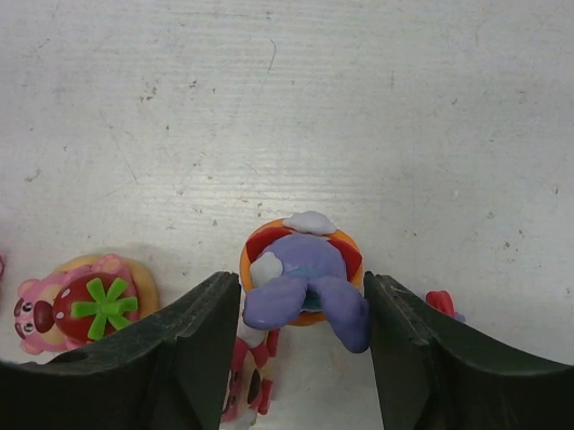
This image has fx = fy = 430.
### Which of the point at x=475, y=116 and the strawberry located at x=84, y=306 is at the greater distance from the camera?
point at x=475, y=116

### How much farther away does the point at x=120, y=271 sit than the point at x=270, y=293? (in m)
0.079

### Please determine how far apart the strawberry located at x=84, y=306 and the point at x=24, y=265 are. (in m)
0.088

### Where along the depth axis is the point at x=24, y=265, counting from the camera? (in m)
0.235

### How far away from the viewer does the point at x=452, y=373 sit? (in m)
0.065

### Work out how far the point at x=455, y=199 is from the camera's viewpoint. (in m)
0.221

